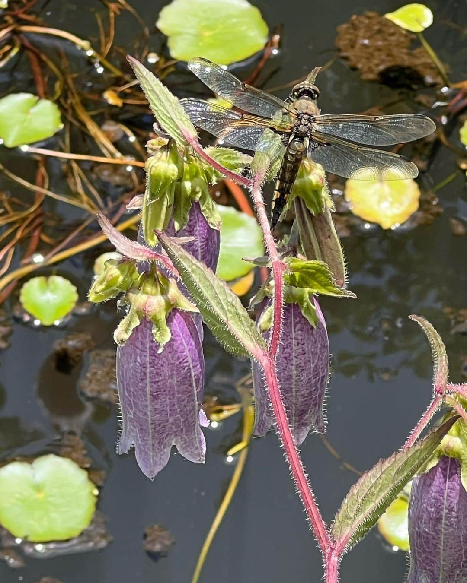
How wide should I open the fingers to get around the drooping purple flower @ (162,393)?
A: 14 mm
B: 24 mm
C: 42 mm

B

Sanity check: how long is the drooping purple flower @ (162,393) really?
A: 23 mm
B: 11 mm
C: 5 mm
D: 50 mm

D

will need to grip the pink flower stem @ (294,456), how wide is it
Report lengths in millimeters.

3 mm

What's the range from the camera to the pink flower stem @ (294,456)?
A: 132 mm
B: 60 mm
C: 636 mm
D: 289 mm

D

